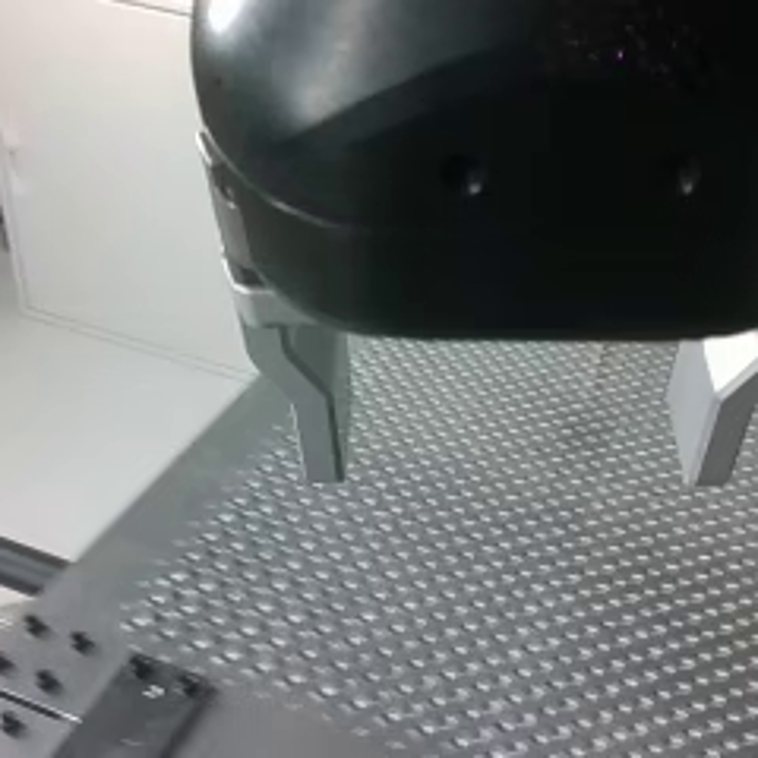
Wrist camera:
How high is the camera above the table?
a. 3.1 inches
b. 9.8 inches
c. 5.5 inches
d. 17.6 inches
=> d
